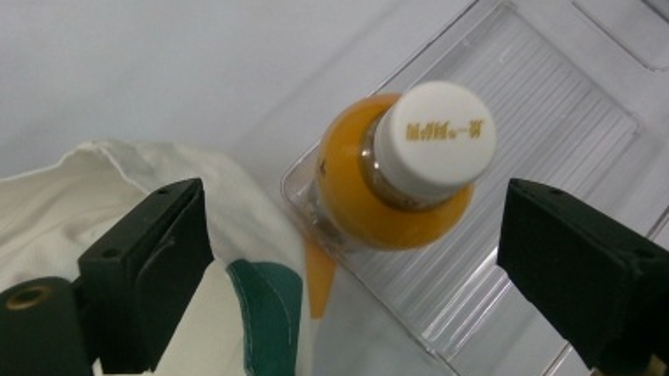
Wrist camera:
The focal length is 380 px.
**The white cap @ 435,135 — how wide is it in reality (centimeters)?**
It measures about 3 cm.

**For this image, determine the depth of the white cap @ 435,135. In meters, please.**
It's 0.10 m away.

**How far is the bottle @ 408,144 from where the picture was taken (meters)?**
Maybe 0.10 m.

